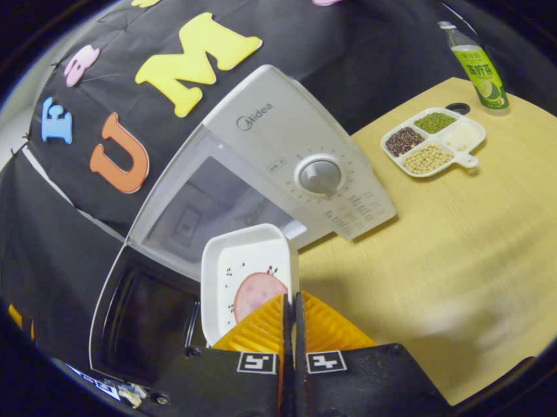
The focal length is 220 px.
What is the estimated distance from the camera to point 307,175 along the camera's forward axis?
0.20 meters

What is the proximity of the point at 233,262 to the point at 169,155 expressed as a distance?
556 millimetres

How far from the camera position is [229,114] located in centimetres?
15.6

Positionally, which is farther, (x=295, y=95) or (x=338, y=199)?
(x=338, y=199)

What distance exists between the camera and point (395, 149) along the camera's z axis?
0.31m

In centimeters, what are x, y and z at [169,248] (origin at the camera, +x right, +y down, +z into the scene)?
(-22.5, 9.0, 38.3)

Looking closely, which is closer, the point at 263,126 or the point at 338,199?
the point at 263,126

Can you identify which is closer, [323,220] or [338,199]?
[338,199]

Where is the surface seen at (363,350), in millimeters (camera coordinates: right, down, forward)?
(34, 65, 61)

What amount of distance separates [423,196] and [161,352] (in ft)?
1.83

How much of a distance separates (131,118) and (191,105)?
0.22 m

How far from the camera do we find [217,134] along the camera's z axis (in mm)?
170

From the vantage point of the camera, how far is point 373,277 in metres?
0.23

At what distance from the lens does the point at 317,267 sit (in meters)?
0.30

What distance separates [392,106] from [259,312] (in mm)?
641

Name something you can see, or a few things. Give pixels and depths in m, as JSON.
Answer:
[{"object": "white square plate", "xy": [246, 261], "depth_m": 0.200}, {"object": "pink ham slice", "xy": [255, 292], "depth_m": 0.171}, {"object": "open white microwave oven", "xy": [283, 161], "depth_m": 0.191}]

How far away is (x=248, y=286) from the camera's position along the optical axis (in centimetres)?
17.9

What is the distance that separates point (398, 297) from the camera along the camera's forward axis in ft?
0.60
